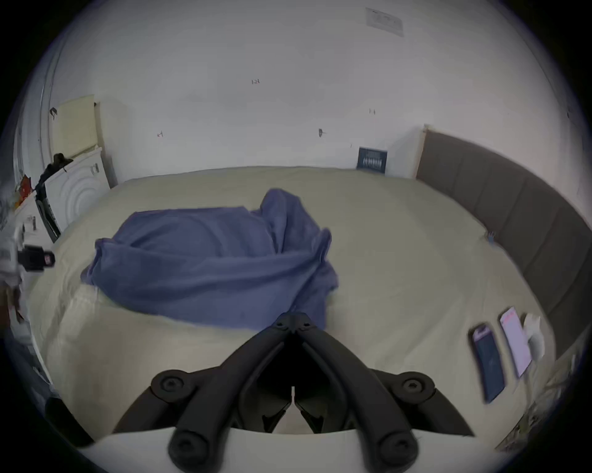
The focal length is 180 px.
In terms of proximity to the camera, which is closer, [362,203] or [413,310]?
[413,310]

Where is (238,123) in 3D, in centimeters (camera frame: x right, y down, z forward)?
(-30.2, -59.8, 76.5)

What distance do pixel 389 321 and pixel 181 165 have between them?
4.006ft

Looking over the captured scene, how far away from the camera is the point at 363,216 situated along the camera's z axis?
43.6cm

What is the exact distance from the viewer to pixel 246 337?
192 millimetres

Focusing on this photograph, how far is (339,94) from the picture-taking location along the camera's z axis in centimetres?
67.4

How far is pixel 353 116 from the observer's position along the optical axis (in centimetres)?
74.4

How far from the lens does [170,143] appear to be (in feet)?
2.602

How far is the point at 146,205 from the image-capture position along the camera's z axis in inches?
19.52

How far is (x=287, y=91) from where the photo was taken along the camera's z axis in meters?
0.674

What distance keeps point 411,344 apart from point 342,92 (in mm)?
1007

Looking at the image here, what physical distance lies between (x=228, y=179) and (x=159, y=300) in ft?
1.908

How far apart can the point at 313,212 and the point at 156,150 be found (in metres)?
1.127

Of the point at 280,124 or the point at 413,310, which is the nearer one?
the point at 413,310

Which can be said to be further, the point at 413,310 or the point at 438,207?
the point at 438,207

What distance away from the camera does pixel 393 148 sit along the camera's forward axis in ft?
2.706

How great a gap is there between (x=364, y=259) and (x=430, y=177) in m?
0.744

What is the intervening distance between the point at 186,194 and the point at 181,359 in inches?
22.55

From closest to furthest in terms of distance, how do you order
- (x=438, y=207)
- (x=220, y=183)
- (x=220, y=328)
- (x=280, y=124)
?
(x=220, y=328), (x=438, y=207), (x=220, y=183), (x=280, y=124)

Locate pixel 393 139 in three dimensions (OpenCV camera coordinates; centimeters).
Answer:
(55.4, -55.4, 79.4)

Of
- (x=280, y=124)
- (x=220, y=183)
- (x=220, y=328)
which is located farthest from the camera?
(x=280, y=124)

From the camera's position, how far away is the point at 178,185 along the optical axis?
651 millimetres

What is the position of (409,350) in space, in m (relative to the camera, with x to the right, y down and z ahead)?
(0.151, 0.151, 0.169)
